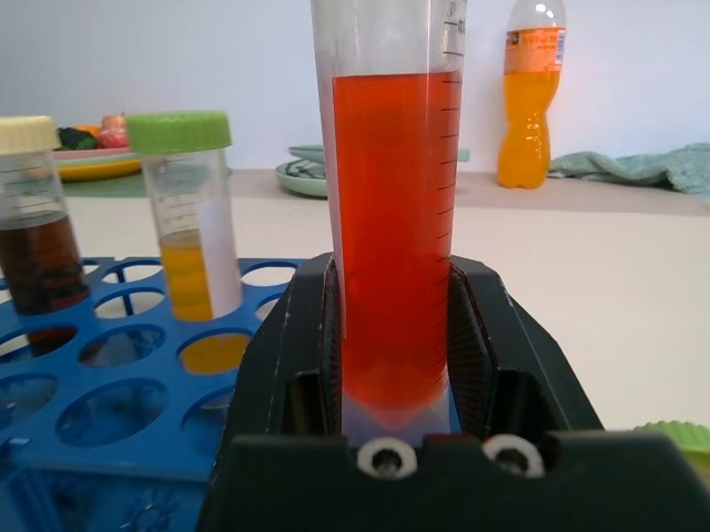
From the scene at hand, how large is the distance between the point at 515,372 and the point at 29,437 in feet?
0.396

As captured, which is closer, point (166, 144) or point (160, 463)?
point (160, 463)

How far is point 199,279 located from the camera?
0.533 feet

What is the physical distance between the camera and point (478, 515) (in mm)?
49

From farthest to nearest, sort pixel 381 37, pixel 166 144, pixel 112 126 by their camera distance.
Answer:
pixel 112 126 → pixel 166 144 → pixel 381 37

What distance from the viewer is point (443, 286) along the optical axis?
0.305ft

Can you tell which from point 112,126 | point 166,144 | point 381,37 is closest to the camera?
point 381,37

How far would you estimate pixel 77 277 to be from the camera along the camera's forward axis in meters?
0.184

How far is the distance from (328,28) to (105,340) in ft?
0.457

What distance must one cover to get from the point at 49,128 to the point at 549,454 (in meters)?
0.194

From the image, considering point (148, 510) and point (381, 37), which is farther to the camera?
point (148, 510)

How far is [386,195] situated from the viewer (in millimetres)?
83

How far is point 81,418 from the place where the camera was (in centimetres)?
13.1

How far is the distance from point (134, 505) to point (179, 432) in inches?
0.88

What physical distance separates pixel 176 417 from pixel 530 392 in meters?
0.093

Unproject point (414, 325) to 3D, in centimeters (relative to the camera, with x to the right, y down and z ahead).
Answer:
(1.3, 1.3, 9.1)

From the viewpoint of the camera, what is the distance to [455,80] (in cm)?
8.3

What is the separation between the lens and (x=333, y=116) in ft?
0.274

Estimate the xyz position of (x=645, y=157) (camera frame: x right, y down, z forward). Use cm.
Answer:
(37.3, -13.6, 55.2)

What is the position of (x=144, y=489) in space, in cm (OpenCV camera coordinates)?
(-5.2, 5.7, 11.0)

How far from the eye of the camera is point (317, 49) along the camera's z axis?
0.272 feet

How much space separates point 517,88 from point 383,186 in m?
0.501

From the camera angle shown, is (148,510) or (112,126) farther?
(112,126)
